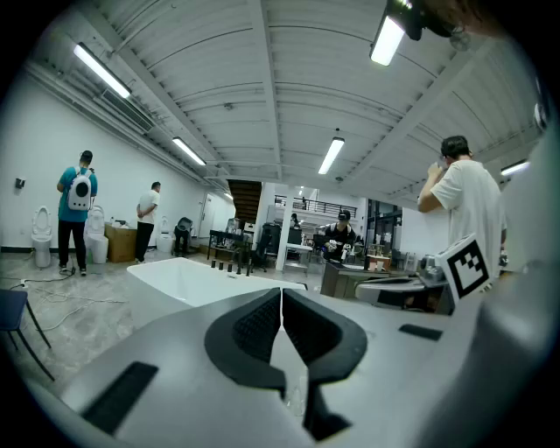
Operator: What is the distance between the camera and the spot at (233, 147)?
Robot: Roughly 9.6 ft.
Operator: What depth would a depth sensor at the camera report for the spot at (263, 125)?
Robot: Roughly 7.0 ft.
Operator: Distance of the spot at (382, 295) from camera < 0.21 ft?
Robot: No.
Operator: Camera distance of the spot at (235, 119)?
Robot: Roughly 6.5 ft.
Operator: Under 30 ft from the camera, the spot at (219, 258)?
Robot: Yes.
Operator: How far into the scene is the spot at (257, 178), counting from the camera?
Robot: Roughly 13.6 ft.
